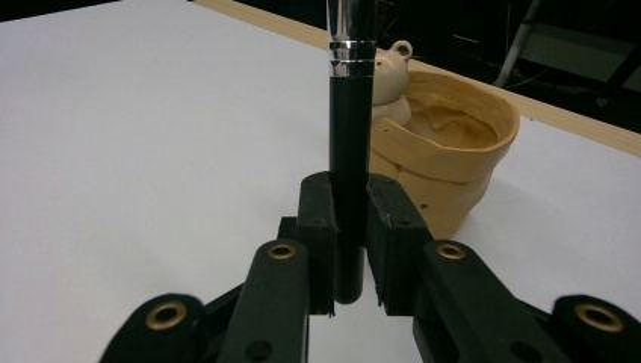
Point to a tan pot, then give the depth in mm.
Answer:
(460, 152), 140 mm

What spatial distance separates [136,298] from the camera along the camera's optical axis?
0.549 ft

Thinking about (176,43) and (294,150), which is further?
(176,43)

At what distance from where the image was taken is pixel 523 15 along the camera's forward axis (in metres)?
1.378

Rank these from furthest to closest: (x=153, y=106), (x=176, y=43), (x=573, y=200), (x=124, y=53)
(x=176, y=43) → (x=124, y=53) → (x=153, y=106) → (x=573, y=200)

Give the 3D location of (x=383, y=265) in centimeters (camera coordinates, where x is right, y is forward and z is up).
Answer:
(1.4, 7.1, -1.8)

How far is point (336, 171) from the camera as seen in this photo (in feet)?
0.273

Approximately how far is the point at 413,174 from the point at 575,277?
0.379ft

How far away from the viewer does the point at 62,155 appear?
0.248 meters

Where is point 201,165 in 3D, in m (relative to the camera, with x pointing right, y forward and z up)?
(-0.088, 0.244, 0.011)

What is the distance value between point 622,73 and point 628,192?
459 millimetres

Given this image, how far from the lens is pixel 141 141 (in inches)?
10.35

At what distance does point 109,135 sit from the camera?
0.877 ft

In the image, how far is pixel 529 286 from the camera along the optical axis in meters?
0.177

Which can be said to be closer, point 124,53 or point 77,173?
point 77,173

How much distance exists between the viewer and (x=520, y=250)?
19.4 centimetres

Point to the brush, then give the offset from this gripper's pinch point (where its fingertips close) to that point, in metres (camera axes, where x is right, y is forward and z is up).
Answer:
(351,136), offset (-0.001, -0.034, 0.017)

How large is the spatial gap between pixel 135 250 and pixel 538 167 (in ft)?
0.936

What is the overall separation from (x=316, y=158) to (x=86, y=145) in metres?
0.181
